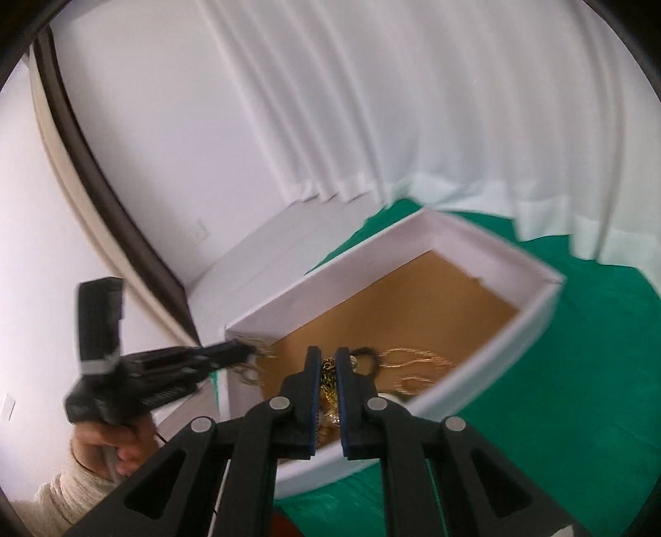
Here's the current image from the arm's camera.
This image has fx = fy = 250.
Q: Find the depth of the spot at (x=208, y=369).
A. 93 mm B. 183 mm C. 24 mm D. 47 mm
A: B.
Q: camera to the box @ (x=542, y=306) distance pls
A. 983 mm B. 613 mm C. 383 mm D. 239 mm
A: D.
Q: Does the gap between the lens and the spot at (x=227, y=189) exceed 2400 mm?
A. Yes B. No
A: B.
Q: Between the spot at (x=133, y=247) and the box @ (x=542, y=306), how far is it?
A. 1220 mm B. 623 mm C. 318 mm
A: A.
Q: Camera distance of the spot at (x=133, y=247)?
A. 1140 mm B. 812 mm
A: B.
